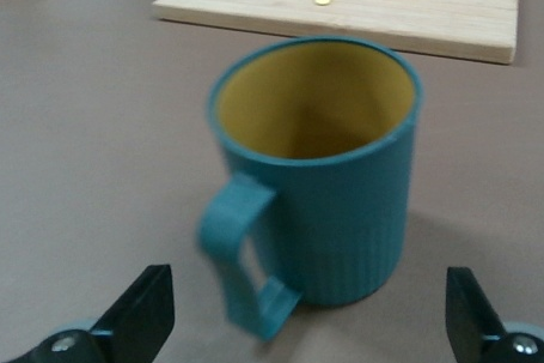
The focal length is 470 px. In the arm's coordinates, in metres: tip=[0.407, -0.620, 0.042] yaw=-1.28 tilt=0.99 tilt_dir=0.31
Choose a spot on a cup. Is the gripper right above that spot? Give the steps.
Cup: at (316, 173)
Going straight down, the gripper lands at: (318, 357)
Offset right in the picture ≈ 0.004 m
Offset up in the picture ≈ 0.018 m
Picture right, in the arm's axes = (cos(yaw), sin(yaw)) = (cos(-1.28), sin(-1.28)) = (0.287, -0.958)
Picture up, in the arm's axes = (-sin(yaw), cos(yaw)) = (0.958, 0.287)
Move = offset right × picture right + offset up × picture up = 0.004 × (0.287, -0.958) + 0.018 × (0.958, 0.287) = (0.018, 0.001) m
Goal = tip + move = (0.407, -0.620) + (0.018, 0.001) = (0.425, -0.619) m
Distance to move = √(0.018² + 0.001²) = 0.018 m
Lined up (within 0.02 m)? 0.018 < 0.02, so yes
